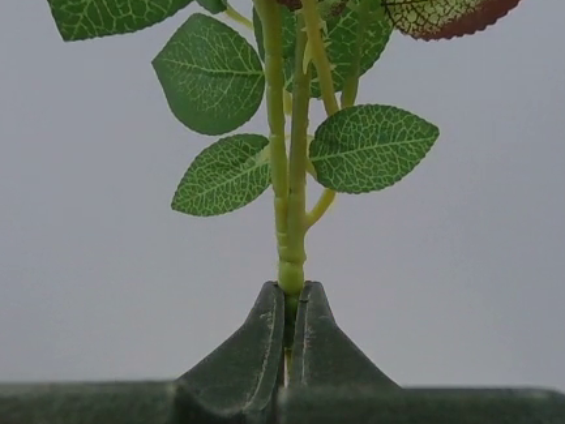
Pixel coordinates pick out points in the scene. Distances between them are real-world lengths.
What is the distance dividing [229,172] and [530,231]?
487 mm

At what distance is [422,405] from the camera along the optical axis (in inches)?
1.27

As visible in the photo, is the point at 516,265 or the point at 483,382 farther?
the point at 483,382

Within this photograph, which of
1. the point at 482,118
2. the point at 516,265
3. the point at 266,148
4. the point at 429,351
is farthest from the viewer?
the point at 429,351

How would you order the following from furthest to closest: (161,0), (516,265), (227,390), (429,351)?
(429,351) > (516,265) > (161,0) > (227,390)

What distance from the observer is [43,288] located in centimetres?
62.0

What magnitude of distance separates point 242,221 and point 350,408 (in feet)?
1.790

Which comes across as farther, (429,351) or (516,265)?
(429,351)

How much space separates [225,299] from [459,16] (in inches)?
20.59

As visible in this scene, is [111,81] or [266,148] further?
[111,81]

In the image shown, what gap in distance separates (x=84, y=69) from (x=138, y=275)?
0.232 metres

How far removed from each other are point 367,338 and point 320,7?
52.4cm

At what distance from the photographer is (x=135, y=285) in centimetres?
60.8

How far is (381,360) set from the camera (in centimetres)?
59.4

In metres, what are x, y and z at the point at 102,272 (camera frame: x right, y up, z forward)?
(-0.209, -0.070, 0.607)

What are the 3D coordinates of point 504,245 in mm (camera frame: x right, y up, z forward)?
(241, -37, 540)

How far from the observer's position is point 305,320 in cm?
11.0

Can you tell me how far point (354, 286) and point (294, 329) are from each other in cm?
47.7

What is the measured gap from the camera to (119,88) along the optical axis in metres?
0.525

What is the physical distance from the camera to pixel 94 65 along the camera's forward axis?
0.515 metres

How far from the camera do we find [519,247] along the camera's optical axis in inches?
21.16

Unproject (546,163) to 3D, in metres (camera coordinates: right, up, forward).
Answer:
(0.272, 0.050, 0.512)

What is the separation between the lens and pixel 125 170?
56.2cm
